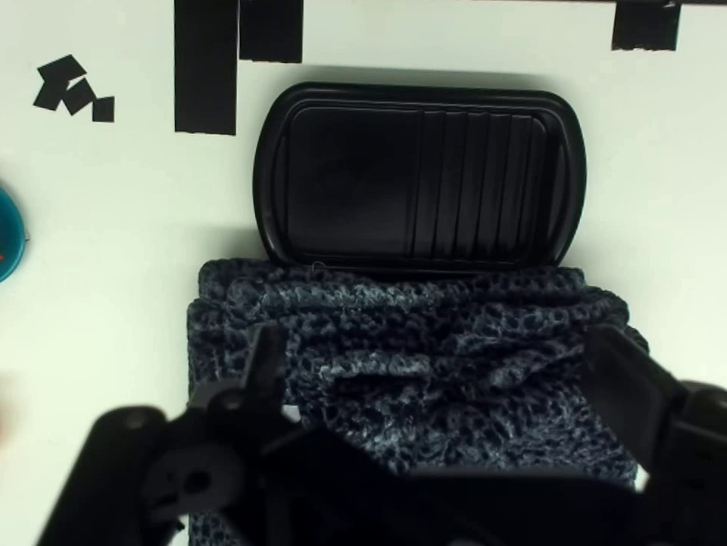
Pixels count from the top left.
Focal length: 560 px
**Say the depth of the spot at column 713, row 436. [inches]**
About 3.9 inches from the camera.

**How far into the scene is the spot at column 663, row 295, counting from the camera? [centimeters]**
I'd estimate 50.7 centimeters.

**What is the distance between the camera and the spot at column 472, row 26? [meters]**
Looks like 0.448 meters.

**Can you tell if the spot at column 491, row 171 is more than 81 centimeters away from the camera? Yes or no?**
No

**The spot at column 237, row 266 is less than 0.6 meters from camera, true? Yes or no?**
Yes

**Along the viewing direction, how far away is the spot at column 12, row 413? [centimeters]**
Estimated at 49.9 centimeters.

